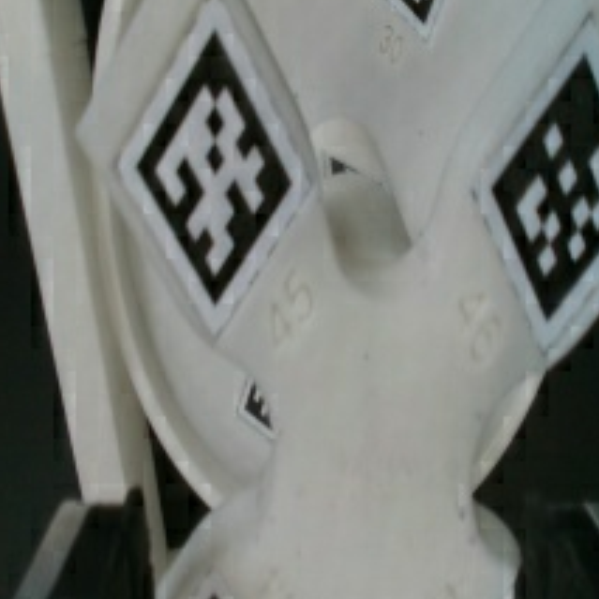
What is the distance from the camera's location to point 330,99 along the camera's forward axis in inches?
7.22

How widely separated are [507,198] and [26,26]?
0.164 metres

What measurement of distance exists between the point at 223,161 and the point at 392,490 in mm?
50

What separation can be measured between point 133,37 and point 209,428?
160 mm

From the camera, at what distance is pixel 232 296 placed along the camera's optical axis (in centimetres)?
8.3

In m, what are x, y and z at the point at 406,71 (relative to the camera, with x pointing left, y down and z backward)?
(-0.044, -0.052, -0.181)

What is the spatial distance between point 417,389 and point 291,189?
0.033m

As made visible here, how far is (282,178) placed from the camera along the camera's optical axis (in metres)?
0.079

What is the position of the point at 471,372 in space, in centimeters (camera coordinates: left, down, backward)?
(-3.3, 0.8, -8.6)

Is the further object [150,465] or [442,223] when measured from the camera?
[150,465]

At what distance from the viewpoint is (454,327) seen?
84mm

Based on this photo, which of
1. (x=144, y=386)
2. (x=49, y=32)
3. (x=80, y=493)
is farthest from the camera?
(x=80, y=493)

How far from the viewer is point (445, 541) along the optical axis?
3.64 inches

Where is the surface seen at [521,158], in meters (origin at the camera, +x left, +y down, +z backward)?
(-0.039, -0.014, -0.079)

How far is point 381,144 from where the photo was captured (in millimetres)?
187

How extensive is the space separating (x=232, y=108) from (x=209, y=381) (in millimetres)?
148

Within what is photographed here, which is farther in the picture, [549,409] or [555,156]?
[549,409]

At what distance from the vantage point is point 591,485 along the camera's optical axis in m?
0.228

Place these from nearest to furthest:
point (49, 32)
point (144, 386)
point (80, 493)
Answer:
point (49, 32) → point (144, 386) → point (80, 493)

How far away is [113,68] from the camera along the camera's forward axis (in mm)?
76

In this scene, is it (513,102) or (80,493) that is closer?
(513,102)

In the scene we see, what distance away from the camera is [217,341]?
0.277 feet
